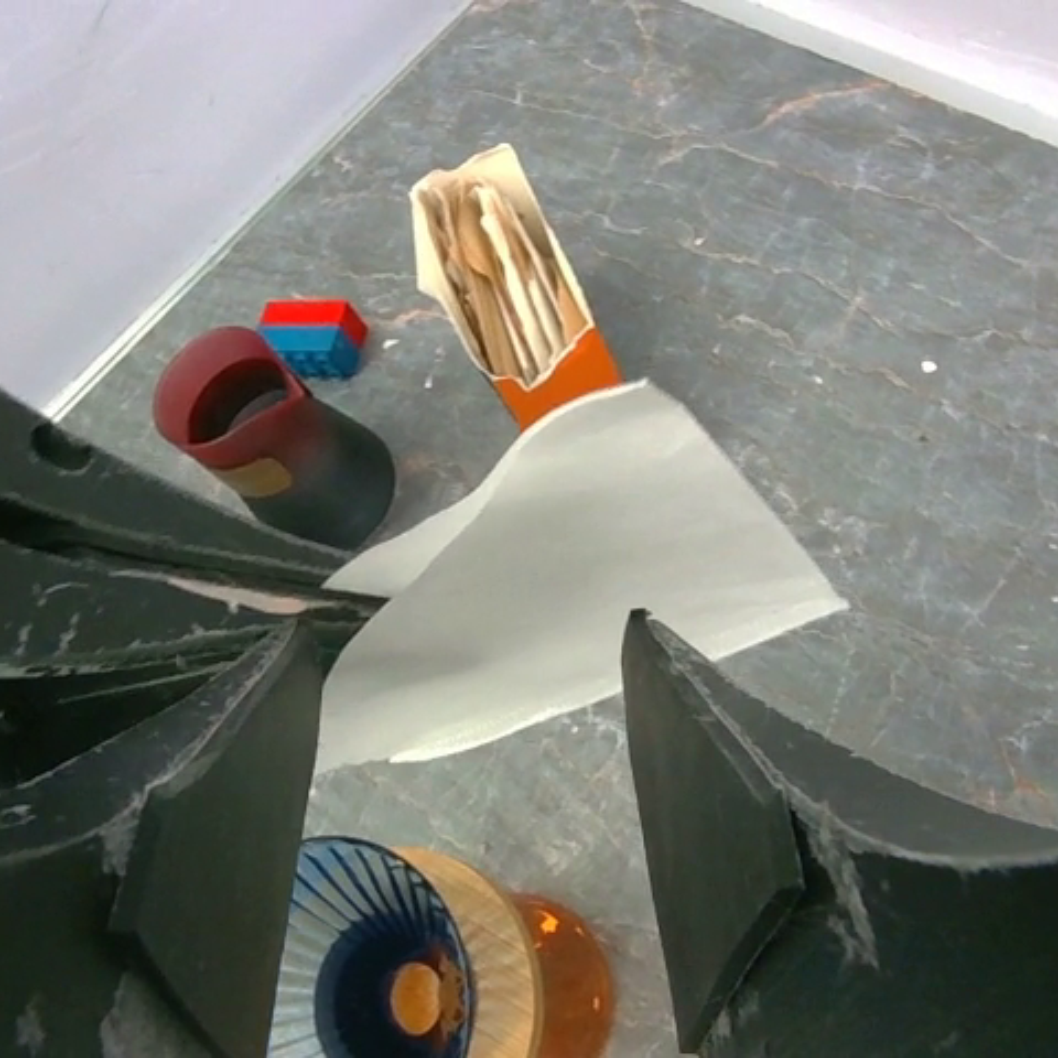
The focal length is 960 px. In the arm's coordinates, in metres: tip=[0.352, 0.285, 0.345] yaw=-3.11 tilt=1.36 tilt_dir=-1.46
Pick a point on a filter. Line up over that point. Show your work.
Filter: at (587, 563)
Going straight down, the gripper lands at: (545, 711)
Offset right in the picture ≈ 0.017 m
Offset up in the picture ≈ 0.016 m
Picture right, in the arm's axes = (cos(yaw), sin(yaw)) = (cos(-3.11), sin(-3.11)) = (-1.000, -0.032)
Picture up, in the arm's axes = (-sin(yaw), cos(yaw)) = (0.032, -1.000)
Move = offset right × picture right + offset up × picture up = 0.017 × (-1.000, -0.032) + 0.016 × (0.032, -1.000) = (-0.016, -0.017) m
Goal = tip + move = (0.352, 0.285) + (-0.016, -0.017) = (0.336, 0.268) m
Length of the move = √((-0.016)² + (-0.017)²) = 0.023 m
Lined up already (within 0.02 m)? 0.023 ≥ 0.02, so no
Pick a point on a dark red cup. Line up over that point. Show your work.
Dark red cup: at (256, 433)
Going straight down, the gripper lands at: (545, 711)
Offset right in the picture ≈ -0.192 m
Offset up in the picture ≈ 0.205 m
Picture right, in the arm's axes = (cos(yaw), sin(yaw)) = (cos(-3.11), sin(-3.11)) = (-1.000, -0.032)
Picture up, in the arm's axes = (-sin(yaw), cos(yaw)) = (0.032, -1.000)
Move = offset right × picture right + offset up × picture up = -0.192 × (-1.000, -0.032) + 0.205 × (0.032, -1.000) = (0.199, -0.199) m
Goal = tip + move = (0.352, 0.285) + (0.199, -0.199) = (0.551, 0.086) m
Length of the move = √(0.199² + (-0.199)²) = 0.281 m
Lined up already (within 0.02 m)? 0.281 ≥ 0.02, so no
